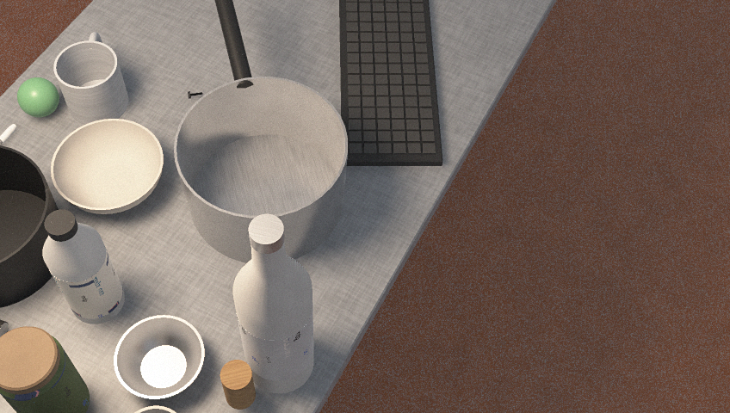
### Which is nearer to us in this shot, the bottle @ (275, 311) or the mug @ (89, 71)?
the bottle

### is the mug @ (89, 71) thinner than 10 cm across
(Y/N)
Y

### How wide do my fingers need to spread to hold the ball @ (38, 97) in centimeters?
5 cm

